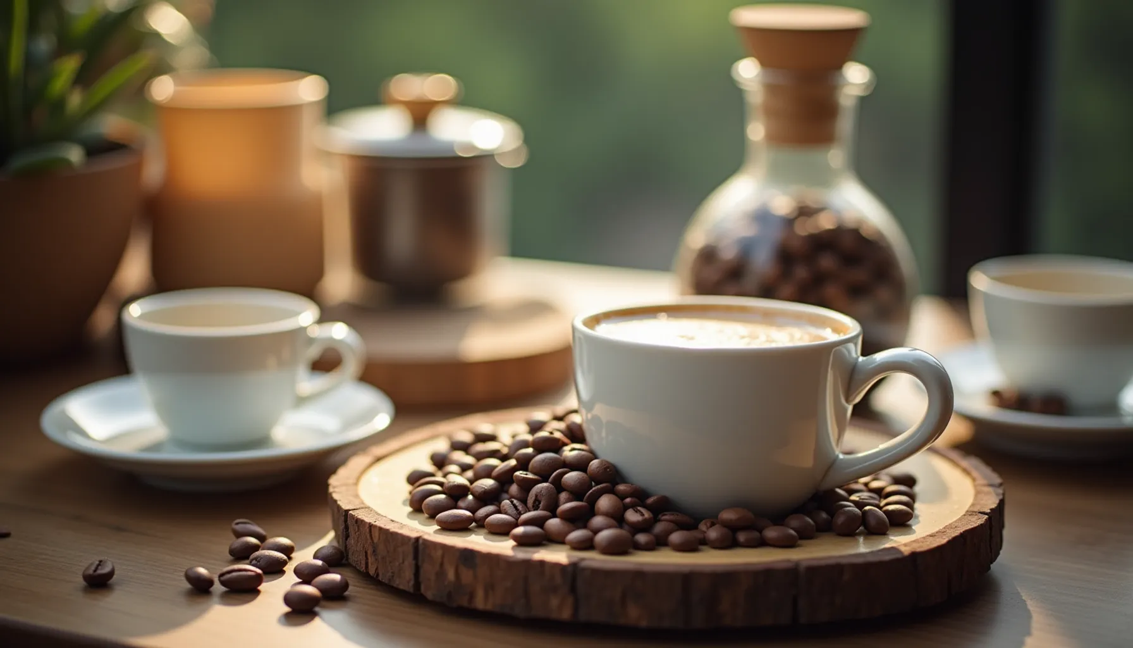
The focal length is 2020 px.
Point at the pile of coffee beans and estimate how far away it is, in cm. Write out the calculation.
Location: (609, 509)
Endpoints: (406, 477), (909, 522)
Size in the image = √((909 - 406)² + (522 - 477)²) = 505 px
Physical size ≈ 15.1 cm
Depth = focal length × physical size / size in the image = 2020 × 15.1 / 505 = 60.4 cm
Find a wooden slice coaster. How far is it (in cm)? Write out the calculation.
Location: (665, 572)
Endpoints: (339, 540), (991, 559)
Size in the image = √((991 - 339)² + (559 - 540)²) = 652 px
Physical size ≈ 18.5 cm
Depth = focal length × physical size / size in the image = 2020 × 18.5 / 652 = 57.3 cm
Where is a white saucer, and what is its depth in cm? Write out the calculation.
Location: (179, 467)
Endpoints: (43, 430), (383, 427)
Size in the image = √((383 - 43)² + (430 - 427)²) = 340 px
Physical size ≈ 12.0 cm
Depth = focal length × physical size / size in the image = 2020 × 12.0 / 340 = 71.3 cm
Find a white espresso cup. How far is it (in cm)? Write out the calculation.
Location: (740, 406)
Endpoints: (580, 400), (951, 413)
Size in the image = √((951 - 580)² + (413 - 400)²) = 371 px
Physical size ≈ 11.0 cm
Depth = focal length × physical size / size in the image = 2020 × 11.0 / 371 = 59.9 cm
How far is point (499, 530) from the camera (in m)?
0.59
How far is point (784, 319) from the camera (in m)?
0.64
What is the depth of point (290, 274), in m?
0.87
